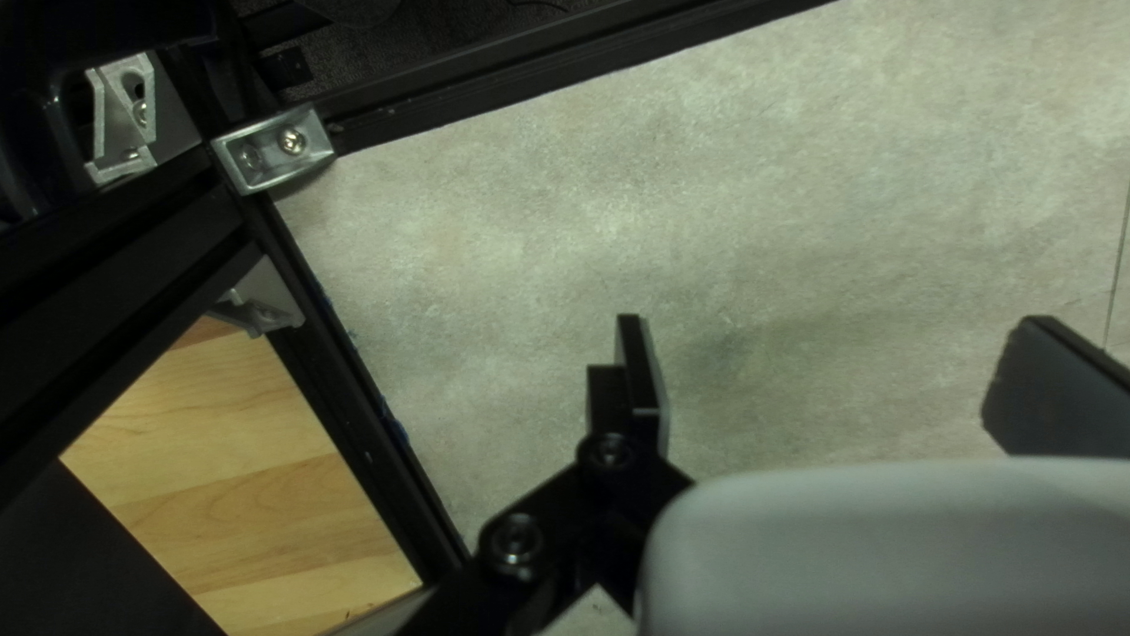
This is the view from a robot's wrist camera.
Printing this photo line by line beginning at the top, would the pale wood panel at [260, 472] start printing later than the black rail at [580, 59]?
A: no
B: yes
B: yes
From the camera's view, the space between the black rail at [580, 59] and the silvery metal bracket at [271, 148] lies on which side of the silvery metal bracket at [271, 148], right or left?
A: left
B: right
B: right
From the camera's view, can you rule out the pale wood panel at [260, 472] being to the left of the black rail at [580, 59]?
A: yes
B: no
B: no
